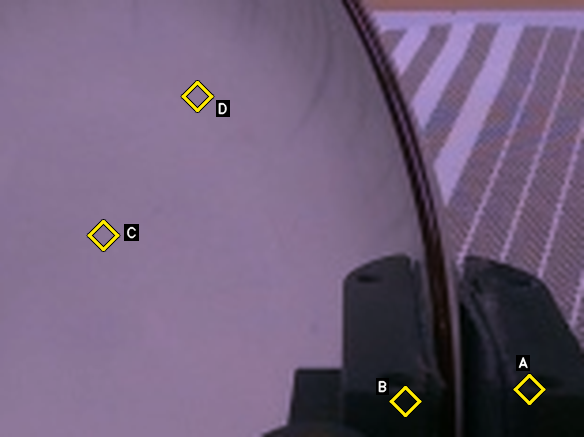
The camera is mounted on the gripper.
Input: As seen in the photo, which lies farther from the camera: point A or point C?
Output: Point C is farther.
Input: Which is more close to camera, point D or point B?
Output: Pretty sure it's point B.
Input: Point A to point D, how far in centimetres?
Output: About 10.4 cm.
